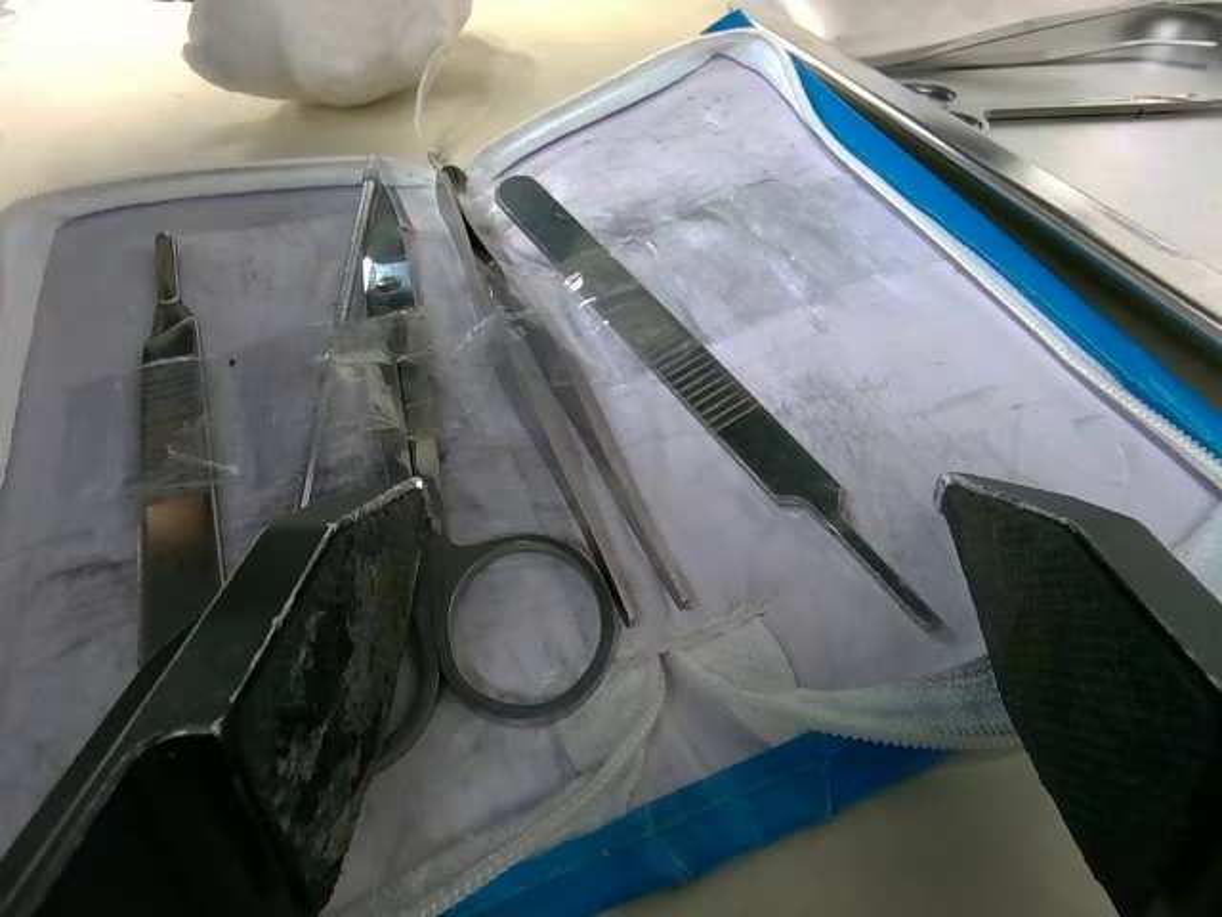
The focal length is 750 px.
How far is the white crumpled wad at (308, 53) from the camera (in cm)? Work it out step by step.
Physical size ≈ 7.2 cm
Edge pixels: (184, 53), (432, 53)
Size in the image = 432 - 184 = 248 px
Depth = focal length * physical size / size in the image = 750 * 7.2 / 248 = 21.8 cm
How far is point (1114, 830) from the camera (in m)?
0.065
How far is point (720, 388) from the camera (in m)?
0.123
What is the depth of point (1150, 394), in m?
0.115
